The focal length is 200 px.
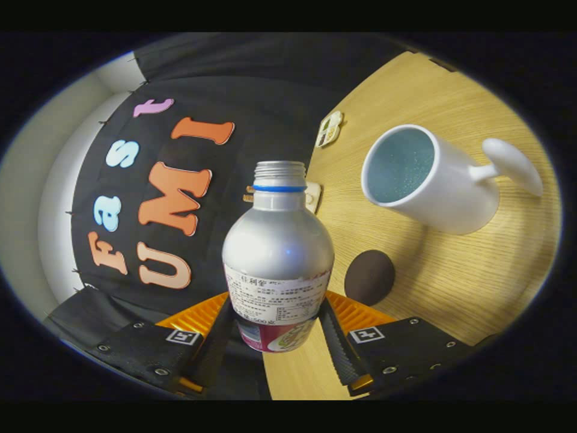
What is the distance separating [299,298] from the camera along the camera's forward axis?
0.321ft

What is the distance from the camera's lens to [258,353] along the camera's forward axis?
910mm

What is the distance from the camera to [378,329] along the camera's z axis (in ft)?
0.244

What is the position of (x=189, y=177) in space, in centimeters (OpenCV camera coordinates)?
(-44.0, -20.6, 79.3)

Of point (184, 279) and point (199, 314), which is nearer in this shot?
point (199, 314)

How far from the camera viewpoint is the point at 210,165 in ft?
2.611

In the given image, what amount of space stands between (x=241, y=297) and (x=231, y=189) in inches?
31.18

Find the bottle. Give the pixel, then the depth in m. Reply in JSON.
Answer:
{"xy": [277, 258], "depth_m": 0.090}

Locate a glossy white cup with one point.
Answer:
(430, 180)

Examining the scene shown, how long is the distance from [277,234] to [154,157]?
963 millimetres

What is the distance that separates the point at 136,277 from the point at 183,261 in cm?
36.5

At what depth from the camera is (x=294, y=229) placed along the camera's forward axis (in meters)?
0.097

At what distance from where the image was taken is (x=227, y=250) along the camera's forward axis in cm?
10.2

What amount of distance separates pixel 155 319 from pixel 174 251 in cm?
62.2

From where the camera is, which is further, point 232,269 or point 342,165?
point 342,165

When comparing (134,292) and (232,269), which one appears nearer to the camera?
(232,269)

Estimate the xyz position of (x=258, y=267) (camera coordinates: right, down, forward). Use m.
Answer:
(-0.014, 0.028, 0.091)

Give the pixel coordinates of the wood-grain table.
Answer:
(457, 282)

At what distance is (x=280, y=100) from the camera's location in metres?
0.736

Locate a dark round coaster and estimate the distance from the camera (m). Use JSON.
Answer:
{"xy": [369, 276], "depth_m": 0.255}

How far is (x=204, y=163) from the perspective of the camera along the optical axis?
0.789 metres
